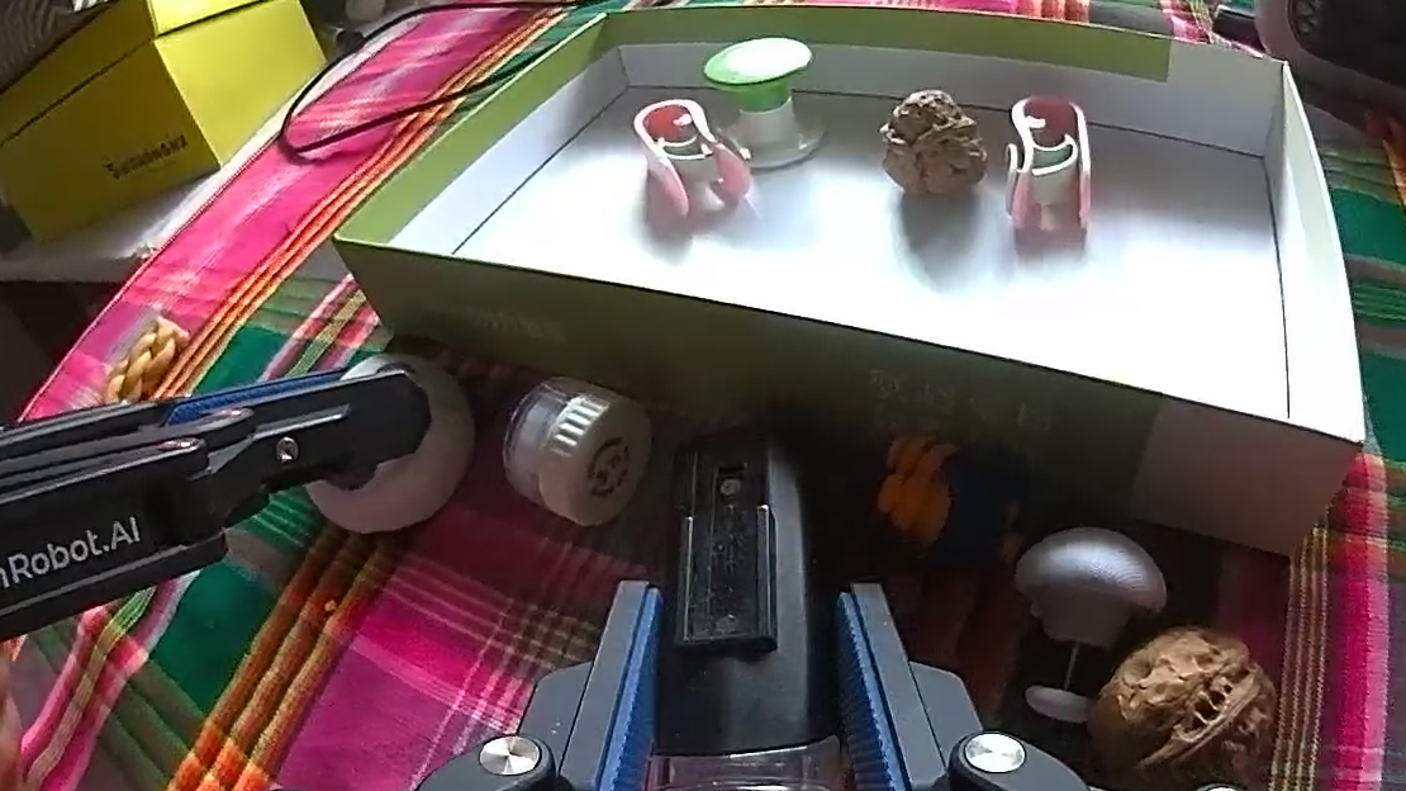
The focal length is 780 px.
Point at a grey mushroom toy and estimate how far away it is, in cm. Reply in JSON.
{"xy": [1086, 576], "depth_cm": 10.9}
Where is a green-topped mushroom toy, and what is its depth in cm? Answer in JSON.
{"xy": [763, 81], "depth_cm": 21.0}
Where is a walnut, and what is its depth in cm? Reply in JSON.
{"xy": [934, 138], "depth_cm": 18.6}
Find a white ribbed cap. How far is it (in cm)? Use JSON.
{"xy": [579, 449], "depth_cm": 14.3}
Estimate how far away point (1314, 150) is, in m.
0.141
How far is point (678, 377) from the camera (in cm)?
16.3
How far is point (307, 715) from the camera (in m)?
0.141
